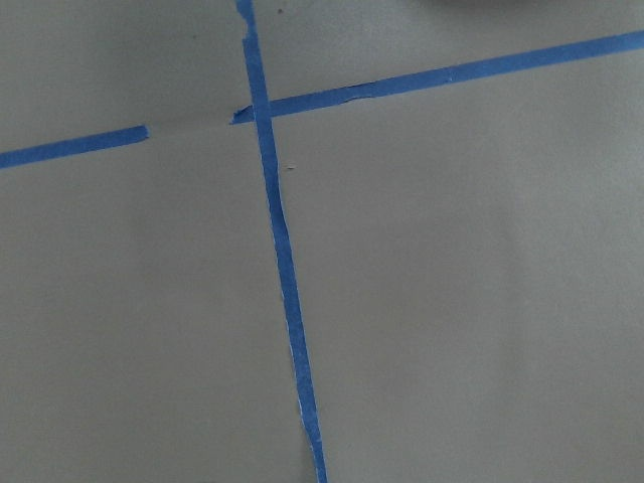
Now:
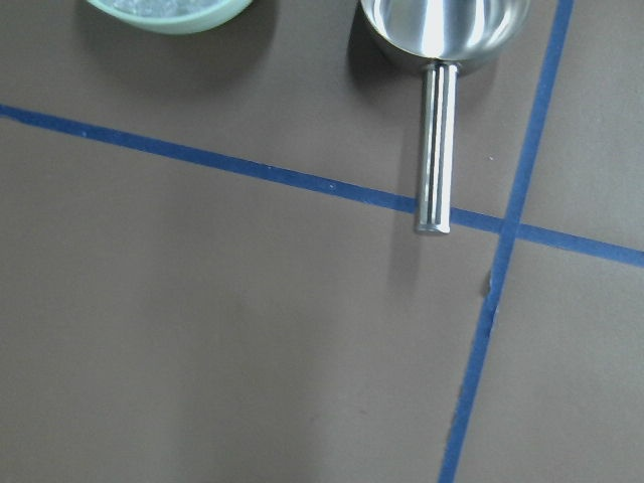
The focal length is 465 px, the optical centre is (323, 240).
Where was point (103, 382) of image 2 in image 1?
[581, 333]
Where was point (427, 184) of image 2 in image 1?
out of view
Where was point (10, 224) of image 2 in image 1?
[406, 209]
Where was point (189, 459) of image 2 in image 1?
out of view
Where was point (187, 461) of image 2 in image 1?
out of view
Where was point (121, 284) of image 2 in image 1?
[556, 220]
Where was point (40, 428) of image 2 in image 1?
[531, 411]
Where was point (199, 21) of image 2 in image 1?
out of view
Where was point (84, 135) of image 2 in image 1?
[448, 81]
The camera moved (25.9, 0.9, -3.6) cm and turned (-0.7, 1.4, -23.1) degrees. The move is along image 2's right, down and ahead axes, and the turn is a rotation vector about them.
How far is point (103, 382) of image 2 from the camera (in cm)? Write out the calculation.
Match in image 1: (581, 333)
Lens distortion: small
Without the rotation = (581, 333) rotated by (0.7, -1.4, 23.1) degrees = (511, 416)
Parallax in x = 511 − 103 = 408 px
Pixels from centre = 511 − 323 = 188 px
Depth = (focal length × move right − pixels from centre × move ahead) ÷ parallax = (465 × 25.9 − 188 × (-3.6)) ÷ 408 = (12043.5 − (-676.8)) ÷ 408 = 12720.3 ÷ 408 = 31.2 cm
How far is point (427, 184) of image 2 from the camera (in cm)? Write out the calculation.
Match in image 1: out of view, so can't triangulate
Depth ≈ 24.8 cm
